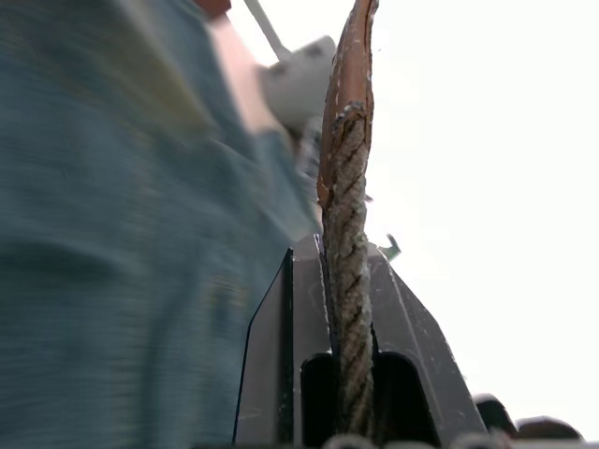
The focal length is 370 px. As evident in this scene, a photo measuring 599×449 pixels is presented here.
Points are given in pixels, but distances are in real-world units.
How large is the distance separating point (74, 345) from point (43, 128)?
90 millimetres

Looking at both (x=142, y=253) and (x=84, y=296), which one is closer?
(x=84, y=296)

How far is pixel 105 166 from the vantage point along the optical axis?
17.6 cm

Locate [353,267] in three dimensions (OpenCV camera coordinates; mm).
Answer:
(9, 7, 61)

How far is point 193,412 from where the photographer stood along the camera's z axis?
0.537ft

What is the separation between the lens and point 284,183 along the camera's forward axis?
15.29 inches

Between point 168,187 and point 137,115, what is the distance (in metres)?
0.044

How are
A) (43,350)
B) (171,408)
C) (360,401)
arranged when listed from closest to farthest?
(360,401), (43,350), (171,408)

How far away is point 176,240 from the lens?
7.92 inches

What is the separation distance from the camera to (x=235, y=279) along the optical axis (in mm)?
236

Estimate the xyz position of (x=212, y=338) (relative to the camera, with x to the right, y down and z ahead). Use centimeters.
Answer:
(-4.6, 6.1, 19.5)

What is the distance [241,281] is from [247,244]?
0.111ft

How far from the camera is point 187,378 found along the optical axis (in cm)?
16.9

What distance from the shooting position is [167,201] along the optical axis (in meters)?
0.209

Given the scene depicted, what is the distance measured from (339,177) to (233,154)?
24.1 cm

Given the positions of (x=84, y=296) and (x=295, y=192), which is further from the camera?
(x=295, y=192)

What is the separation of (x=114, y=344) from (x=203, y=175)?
5.32 inches

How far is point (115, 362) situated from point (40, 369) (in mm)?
28

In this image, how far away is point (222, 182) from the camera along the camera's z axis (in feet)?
0.883

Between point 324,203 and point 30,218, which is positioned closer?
point 324,203

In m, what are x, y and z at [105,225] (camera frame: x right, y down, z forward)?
(-0.085, 0.001, 0.160)

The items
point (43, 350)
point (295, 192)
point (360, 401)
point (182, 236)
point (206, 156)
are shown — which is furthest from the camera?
point (295, 192)

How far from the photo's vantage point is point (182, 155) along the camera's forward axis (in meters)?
0.237
